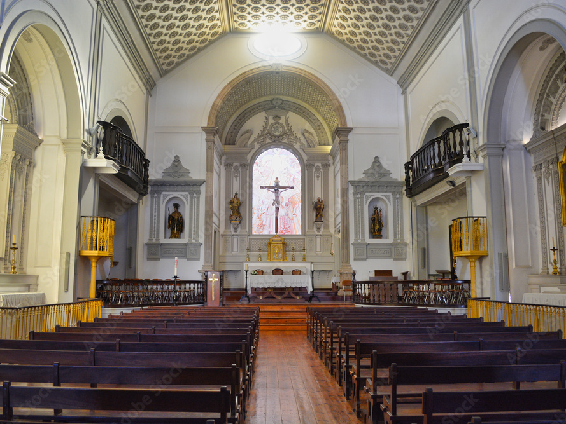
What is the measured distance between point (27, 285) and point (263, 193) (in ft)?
40.1

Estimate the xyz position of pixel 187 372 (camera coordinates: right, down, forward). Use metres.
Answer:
(-0.58, 0.98, 2.93)

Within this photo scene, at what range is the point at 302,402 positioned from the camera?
4.75 m

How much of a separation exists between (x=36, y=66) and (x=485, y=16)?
31.1ft

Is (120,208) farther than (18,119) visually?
Yes

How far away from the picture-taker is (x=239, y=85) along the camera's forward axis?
1740cm

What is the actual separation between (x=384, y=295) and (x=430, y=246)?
359 cm

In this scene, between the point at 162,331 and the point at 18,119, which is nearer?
the point at 162,331

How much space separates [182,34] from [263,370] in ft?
40.2

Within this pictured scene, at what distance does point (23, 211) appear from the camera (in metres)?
9.74

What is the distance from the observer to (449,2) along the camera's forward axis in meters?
12.2

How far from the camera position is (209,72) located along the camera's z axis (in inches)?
671

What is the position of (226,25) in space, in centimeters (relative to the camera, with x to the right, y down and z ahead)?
(-191, -638, 1642)

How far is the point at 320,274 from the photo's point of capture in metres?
19.3

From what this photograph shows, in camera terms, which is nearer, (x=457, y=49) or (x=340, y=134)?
(x=457, y=49)

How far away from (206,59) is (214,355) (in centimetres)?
1519

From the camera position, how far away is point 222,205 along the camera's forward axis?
19.7 metres

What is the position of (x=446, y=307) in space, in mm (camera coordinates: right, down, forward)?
(3709, 2180, 10937)

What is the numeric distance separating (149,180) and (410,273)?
9246 millimetres

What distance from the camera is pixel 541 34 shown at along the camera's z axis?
888 cm

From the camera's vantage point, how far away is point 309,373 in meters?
6.24

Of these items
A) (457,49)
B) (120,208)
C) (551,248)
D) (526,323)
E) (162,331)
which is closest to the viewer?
(162,331)

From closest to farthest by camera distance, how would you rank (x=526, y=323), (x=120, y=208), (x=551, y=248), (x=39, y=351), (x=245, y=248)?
(x=39, y=351) < (x=526, y=323) < (x=551, y=248) < (x=120, y=208) < (x=245, y=248)
